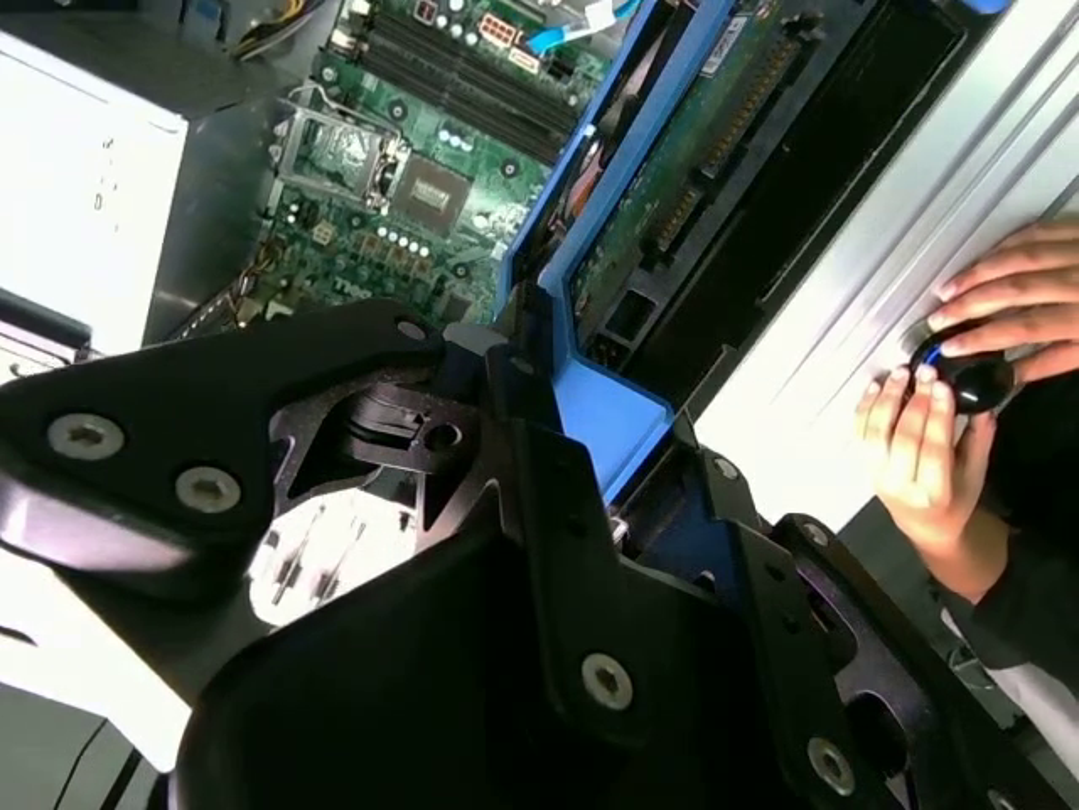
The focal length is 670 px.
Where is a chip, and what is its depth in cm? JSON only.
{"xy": [432, 193], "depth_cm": 42.1}
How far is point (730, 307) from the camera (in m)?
0.133
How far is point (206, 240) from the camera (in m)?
0.353
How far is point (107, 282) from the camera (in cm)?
30.8
